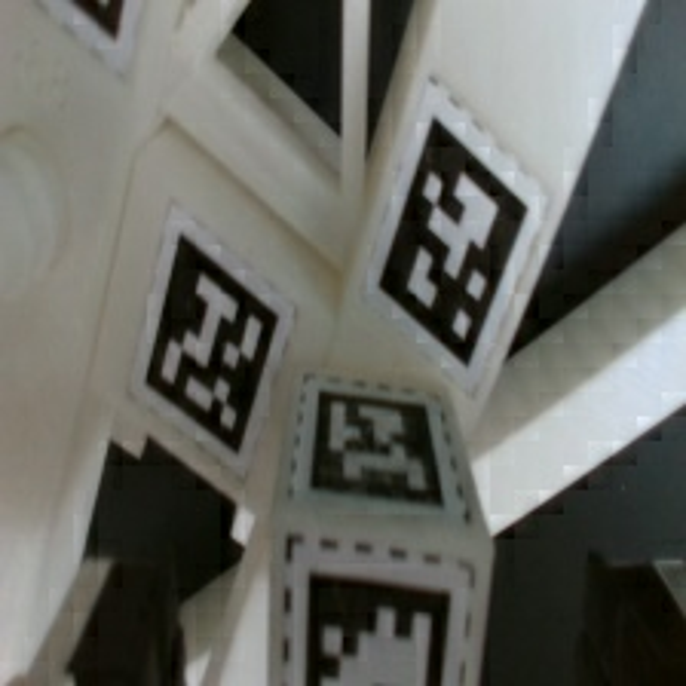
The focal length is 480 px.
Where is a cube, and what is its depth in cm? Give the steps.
Pixel: (384, 549)
Endpoints: (273, 529), (484, 534)
Size in pixels = sqrt((484 - 273)**2 + (534 - 529)**2) = 211 px
Physical size ~ 2.9 cm
Depth = focal length * physical size / size in pixels = 480 * 2.9 / 211 = 6.6 cm
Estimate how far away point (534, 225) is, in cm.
8.9
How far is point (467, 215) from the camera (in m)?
0.088
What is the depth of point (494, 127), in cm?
8.5
